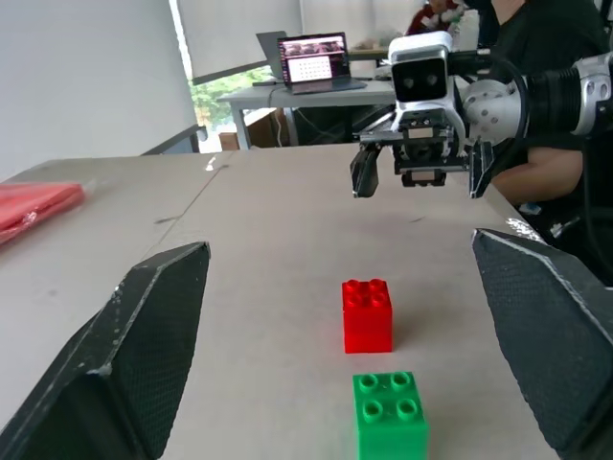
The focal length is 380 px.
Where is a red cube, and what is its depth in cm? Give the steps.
Location: (367, 304)
Endpoints: (366, 282), (369, 352)
Span in the image = √((369 − 366)² + (352 − 282)²) = 70 px
Actual span ≈ 4.5 cm
Distance = focal length × actual span / span in the image = 380 × 4.5 / 70 = 24.4 cm
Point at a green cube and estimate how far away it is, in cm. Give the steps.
Location: (393, 425)
Endpoints: (356, 419), (423, 415)
Span in the image = √((423 − 356)² + (419 − 415)²) = 67 px
Actual span ≈ 3.0 cm
Distance = focal length × actual span / span in the image = 380 × 3.0 / 67 = 17.0 cm
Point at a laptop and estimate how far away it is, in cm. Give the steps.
Location: (313, 59)
Endpoints: (281, 67), (348, 60)
Span in the image = √((348 − 281)² + (67 − 60)²) = 67 px
Actual span ≈ 25.0 cm
Distance = focal length × actual span / span in the image = 380 × 25.0 / 67 = 141.8 cm
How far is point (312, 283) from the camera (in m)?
0.321
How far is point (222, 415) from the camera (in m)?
0.215
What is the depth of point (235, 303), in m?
0.307
